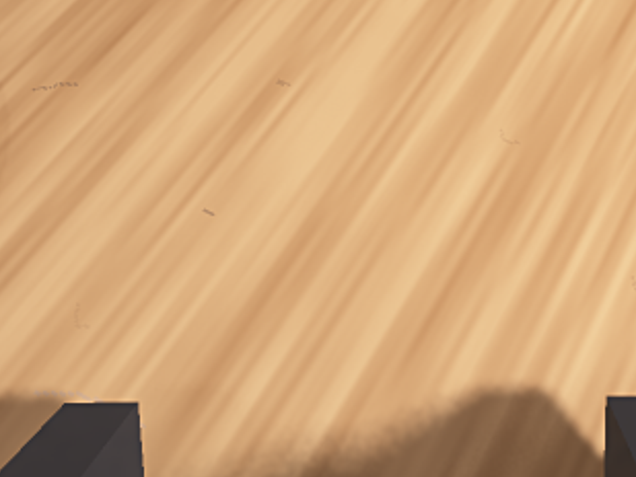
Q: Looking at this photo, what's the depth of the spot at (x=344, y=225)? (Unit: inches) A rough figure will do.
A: 7 inches
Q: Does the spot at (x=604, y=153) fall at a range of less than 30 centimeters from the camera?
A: Yes
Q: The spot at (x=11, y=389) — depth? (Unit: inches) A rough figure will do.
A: 6 inches
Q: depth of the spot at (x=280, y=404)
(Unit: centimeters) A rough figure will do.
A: 15 centimeters
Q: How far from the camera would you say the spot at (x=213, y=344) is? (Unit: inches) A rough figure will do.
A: 6 inches
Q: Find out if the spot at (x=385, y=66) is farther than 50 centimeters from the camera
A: No
